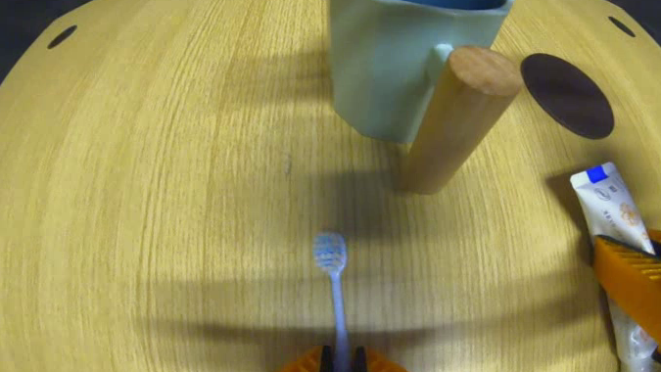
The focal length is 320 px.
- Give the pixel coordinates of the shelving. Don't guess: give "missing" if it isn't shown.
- missing
- What depth does the camera see the light blue cup at? Use inches. Write numbers in words. Don't guess: give "missing" if it isn't shown.
- four inches
- Is there a pale blue toothbrush in this image? Answer yes or no.
- yes
- Point to the wooden peg handle. Don't guess: give "missing" if it isn't shown.
- (456, 119)
- Find the wooden desktop and give the pixel. Don't guess: give "missing" if it isn't shown.
- (128, 183)
